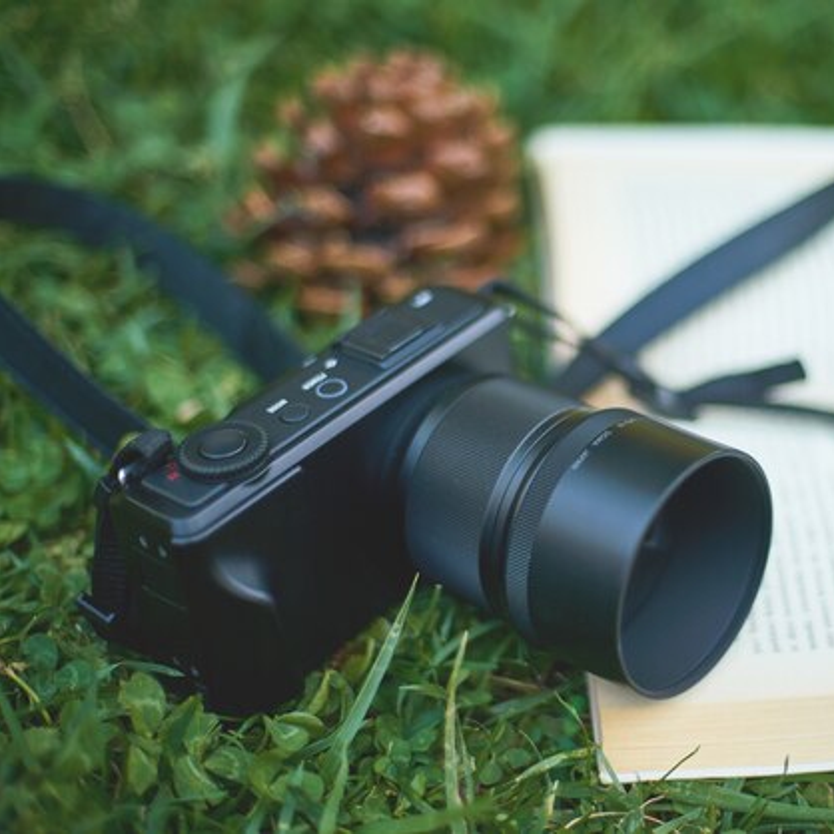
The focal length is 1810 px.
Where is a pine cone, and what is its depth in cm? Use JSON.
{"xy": [384, 186], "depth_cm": 47.6}
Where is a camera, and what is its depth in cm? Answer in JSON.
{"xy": [433, 511], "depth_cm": 37.9}
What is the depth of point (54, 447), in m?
0.429
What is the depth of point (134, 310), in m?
0.478
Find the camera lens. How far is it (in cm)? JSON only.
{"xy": [587, 529], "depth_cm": 35.6}
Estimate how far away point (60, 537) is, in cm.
42.0
